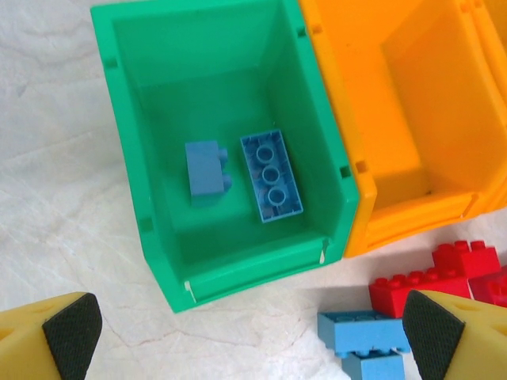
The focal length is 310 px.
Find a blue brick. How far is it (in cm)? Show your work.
Position in the image: (379, 366)
Endpoints: (342, 365), (402, 365)
Span in pixels = 402 - 342 = 60 px
Physical span ~ 4.1 cm
Depth = focal length * physical span / span in pixels = 310 * 4.1 / 60 = 21.2 cm
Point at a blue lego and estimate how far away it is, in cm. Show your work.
Position in the image: (273, 182)
Endpoints: (260, 134), (283, 217)
Span in pixels = sqrt((283 - 260)**2 + (217 - 134)**2) = 86 px
Physical span ~ 6.4 cm
Depth = focal length * physical span / span in pixels = 310 * 6.4 / 86 = 23.1 cm
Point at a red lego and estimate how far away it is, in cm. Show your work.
Position in the image: (479, 261)
Endpoints: (466, 241), (466, 277)
Span in pixels = 277 - 241 = 36 px
Physical span ~ 2.8 cm
Depth = focal length * physical span / span in pixels = 310 * 2.8 / 36 = 24.1 cm
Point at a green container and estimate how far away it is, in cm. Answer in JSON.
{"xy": [220, 70], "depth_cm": 25.1}
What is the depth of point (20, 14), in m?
0.239
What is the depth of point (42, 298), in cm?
21.3
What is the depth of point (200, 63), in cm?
23.3
